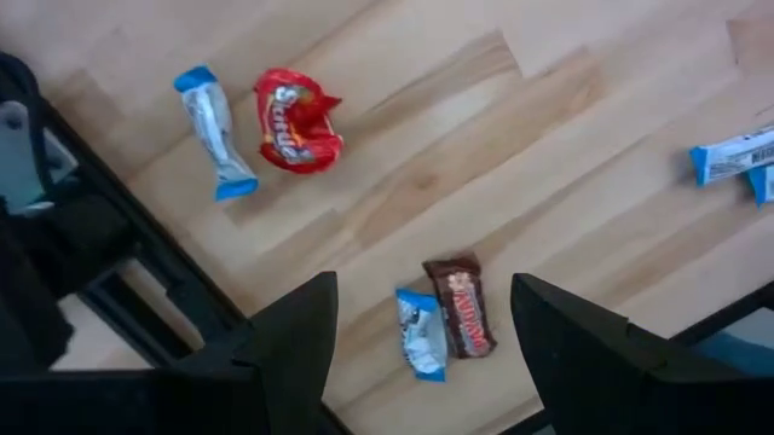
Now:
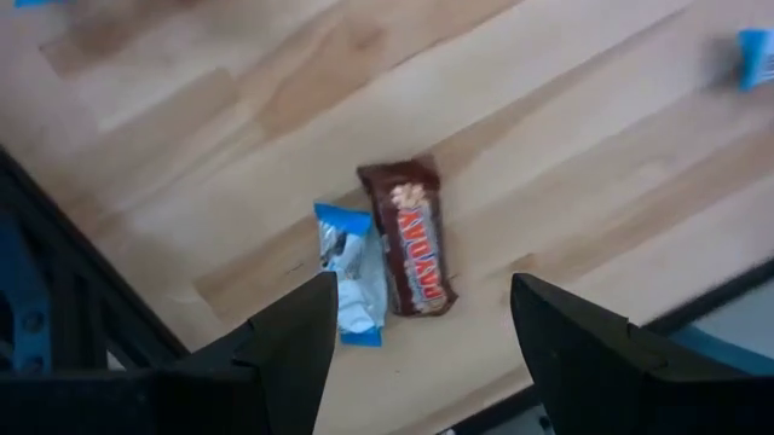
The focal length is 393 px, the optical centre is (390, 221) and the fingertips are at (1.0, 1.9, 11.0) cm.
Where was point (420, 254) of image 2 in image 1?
[469, 319]
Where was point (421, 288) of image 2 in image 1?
[472, 341]
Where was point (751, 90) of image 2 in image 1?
[705, 186]
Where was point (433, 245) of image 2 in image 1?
[478, 312]
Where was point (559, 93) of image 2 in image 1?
[561, 201]
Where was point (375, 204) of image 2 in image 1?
[436, 287]
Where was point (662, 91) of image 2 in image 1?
[637, 191]
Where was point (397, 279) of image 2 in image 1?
[454, 335]
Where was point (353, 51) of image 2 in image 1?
[417, 190]
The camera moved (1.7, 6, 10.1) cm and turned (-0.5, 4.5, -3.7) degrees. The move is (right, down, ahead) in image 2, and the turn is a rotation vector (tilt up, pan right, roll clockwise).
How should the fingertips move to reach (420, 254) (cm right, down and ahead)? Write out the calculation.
In image 1: (469, 319)
Lens distortion: small
Without the rotation = (469, 319) rotated by (0.5, -4.5, 3.7) degrees = (431, 318)
Disparity in y = 318 - 254 = 64 px
Pixels from centre = 318 - 221 = 97 px
Depth = (focal length * move down - pixels from centre * move ahead) / disparity = (393 * 6 - 97 * 10.1) / 64 = (2358 - 979.7) / 64 = 1378.3 / 64 = 21.5 cm
Right of the camera = (x - centre x) * depth / focal length = (420 - 390) * 21.5 / 393 = 1.6 cm
Down from the camera = (y - centre y) * depth / focal length = (254 - 221) * 21.5 / 393 = 1.8 cm
Offset = (right, down, depth) - fingertips = (1.6, 1.8, 21.5) - (1.0, 1.9, 11.0) = (0.6, -0.1, 10.5) cm
Between the fingers? no
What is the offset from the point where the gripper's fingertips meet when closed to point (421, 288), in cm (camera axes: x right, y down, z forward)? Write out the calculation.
In image 1: (472, 341)
Lens distortion: small
Without the rotation = (472, 341) rotated by (0.5, -4.5, 3.7) degrees = (432, 340)
Disparity in y = 340 - 288 = 52 px
Pixels from centre = 340 - 221 = 119 px
Depth = (focal length * move down - pixels from centre * move ahead) / disparity = (393 * 6 - 119 * 10.1) / 52 = (2358 - 1201.9) / 52 = 1156.1 / 52 = 22.2 cm
Right of the camera = (x - centre x) * depth / focal length = (421 - 390) * 22.2 / 393 = 1.8 cm
Down from the camera = (y - centre y) * depth / focal length = (288 - 221) * 22.2 / 393 = 3.8 cm
Offset = (right, down, depth) - fingertips = (1.8, 3.8, 22.2) - (1.0, 1.9, 11.0) = (0.8, 1.9, 11.2) cm
Between the fingers? no
